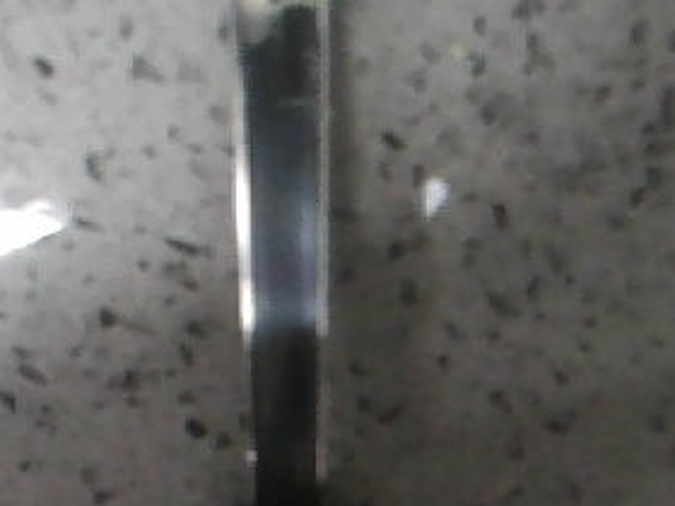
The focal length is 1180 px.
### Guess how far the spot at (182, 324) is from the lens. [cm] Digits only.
11.6

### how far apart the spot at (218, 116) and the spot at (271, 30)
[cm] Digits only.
1.0

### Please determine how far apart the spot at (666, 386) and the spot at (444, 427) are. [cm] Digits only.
2.3

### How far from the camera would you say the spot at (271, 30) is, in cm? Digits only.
10.7

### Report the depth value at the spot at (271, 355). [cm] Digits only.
11.5

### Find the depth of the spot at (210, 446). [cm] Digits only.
11.9

